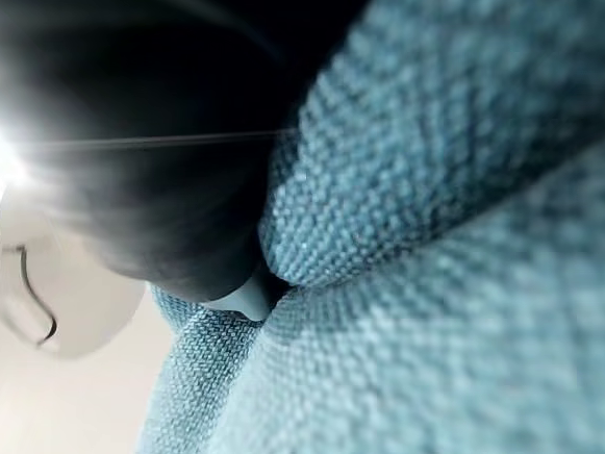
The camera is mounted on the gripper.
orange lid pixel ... Not in this picture.
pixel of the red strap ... Not found.
blue weave position in the image ... (477, 247)
